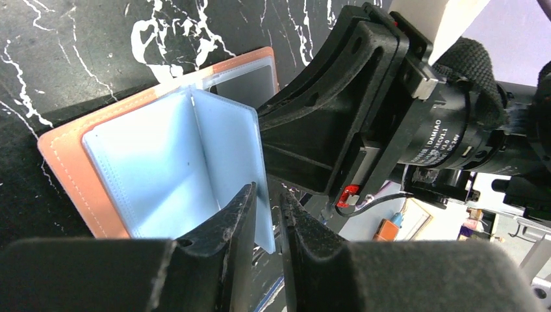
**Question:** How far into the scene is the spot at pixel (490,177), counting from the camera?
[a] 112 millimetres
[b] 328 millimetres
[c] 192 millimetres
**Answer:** b

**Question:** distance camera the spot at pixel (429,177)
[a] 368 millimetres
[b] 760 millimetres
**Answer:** a

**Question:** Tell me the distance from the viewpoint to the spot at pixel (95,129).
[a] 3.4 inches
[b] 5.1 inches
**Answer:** b

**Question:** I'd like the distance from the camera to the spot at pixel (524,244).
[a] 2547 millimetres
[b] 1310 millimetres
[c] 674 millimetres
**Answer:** c

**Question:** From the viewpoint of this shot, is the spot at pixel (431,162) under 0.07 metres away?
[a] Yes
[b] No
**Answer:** b

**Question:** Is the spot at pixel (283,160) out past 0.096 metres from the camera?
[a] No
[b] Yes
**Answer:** b

